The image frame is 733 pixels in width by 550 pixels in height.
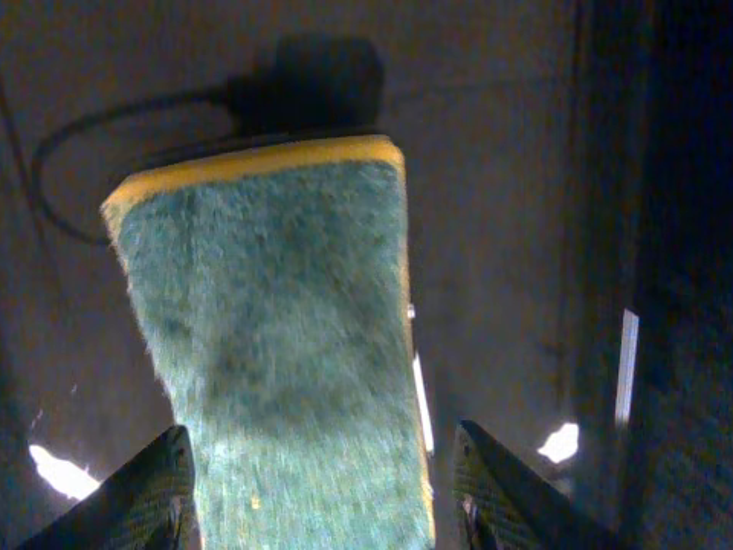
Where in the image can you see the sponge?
[272, 306]

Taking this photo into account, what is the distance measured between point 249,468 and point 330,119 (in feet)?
0.248

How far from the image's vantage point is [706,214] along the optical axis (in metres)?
0.104

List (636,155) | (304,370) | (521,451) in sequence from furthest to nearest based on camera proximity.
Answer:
(521,451)
(636,155)
(304,370)

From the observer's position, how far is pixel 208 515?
10.4 centimetres

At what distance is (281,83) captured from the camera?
0.342 ft

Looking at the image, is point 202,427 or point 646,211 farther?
point 646,211

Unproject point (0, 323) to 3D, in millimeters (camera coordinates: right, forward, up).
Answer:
(-91, 115, -12)

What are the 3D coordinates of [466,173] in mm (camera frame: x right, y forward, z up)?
(23, 116, 23)

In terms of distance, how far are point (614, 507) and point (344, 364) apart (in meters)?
0.105

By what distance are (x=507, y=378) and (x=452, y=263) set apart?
3.6cm

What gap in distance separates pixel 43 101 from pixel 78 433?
0.084 metres

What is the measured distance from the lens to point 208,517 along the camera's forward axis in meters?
0.104

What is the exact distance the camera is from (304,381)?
9.5 cm

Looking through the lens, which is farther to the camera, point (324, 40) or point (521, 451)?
point (521, 451)

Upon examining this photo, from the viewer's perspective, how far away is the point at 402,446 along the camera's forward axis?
10.4 cm

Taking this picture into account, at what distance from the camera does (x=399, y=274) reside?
0.307ft

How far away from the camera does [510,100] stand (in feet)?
0.364
